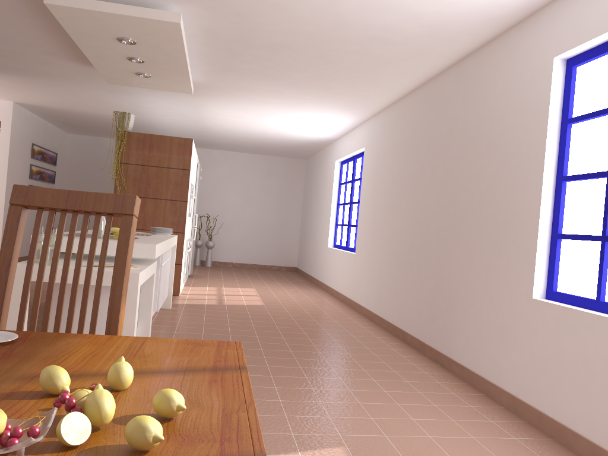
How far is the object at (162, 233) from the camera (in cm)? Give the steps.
Edge pixels: (152, 233), (172, 232)
Actual size: about 21.2 cm
Apparent size = sqrt((172 - 152)^2 + (233 - 232)^2) = 20 px
Focal length: about 530 px
Distance = focal length * actual size / apparent size = 530 * 21.2 / 20 = 561.8 cm
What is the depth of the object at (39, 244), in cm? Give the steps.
Edge pixels: (43, 226), (36, 262)
Actual size: about 23.0 cm
Apparent size = sqrt((43 - 36)^2 + (262 - 226)^2) = 37 px
Distance = focal length * actual size / apparent size = 530 * 23.0 / 37 = 329.5 cm
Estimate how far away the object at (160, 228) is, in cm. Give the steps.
Edge pixels: (150, 228), (173, 228)
Actual size: about 23.6 cm
Apparent size = 173 - 150 = 23 px
Distance = focal length * actual size / apparent size = 530 * 23.6 / 23 = 543.8 cm
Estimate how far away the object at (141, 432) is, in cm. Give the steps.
Edge pixels: (124, 432), (163, 432)
Actual size: about 4.5 cm
Apparent size = 163 - 124 = 39 px
Distance = focal length * actual size / apparent size = 530 * 4.5 / 39 = 61.2 cm
